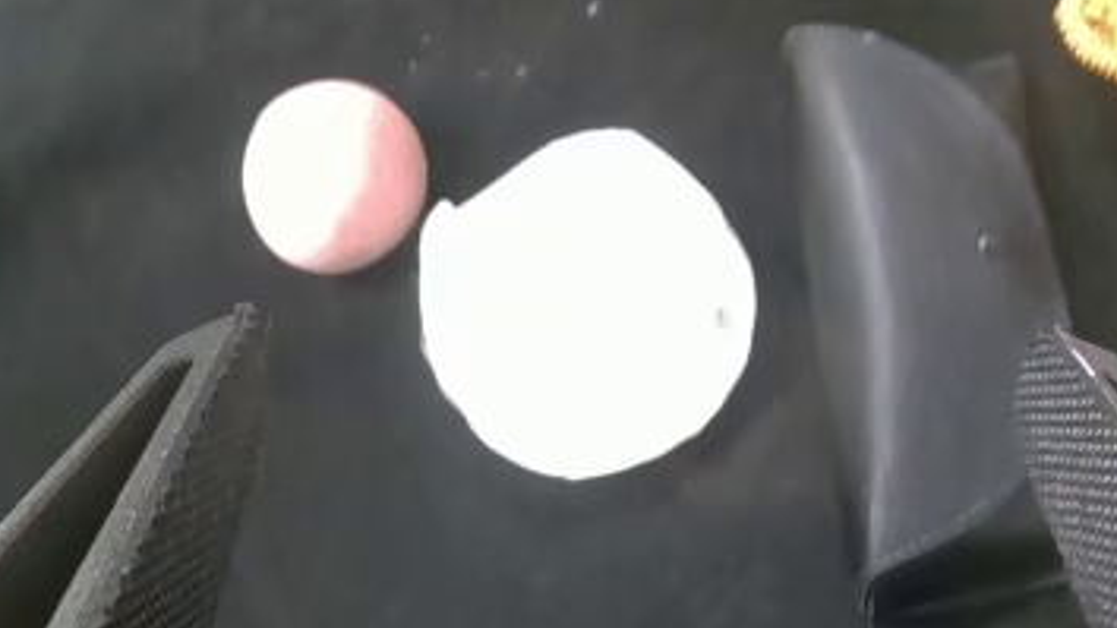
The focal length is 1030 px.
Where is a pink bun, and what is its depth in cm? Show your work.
Pixel: (336, 149)
Edge pixels: (334, 80), (334, 272)
Size in the image = 272 − 80 = 192 px
True size ≈ 6.9 cm
Depth = focal length × true size ÷ size in the image = 1030 × 6.9 ÷ 192 = 37.0 cm
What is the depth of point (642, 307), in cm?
30.4
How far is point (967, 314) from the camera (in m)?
0.264
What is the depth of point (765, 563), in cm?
29.0
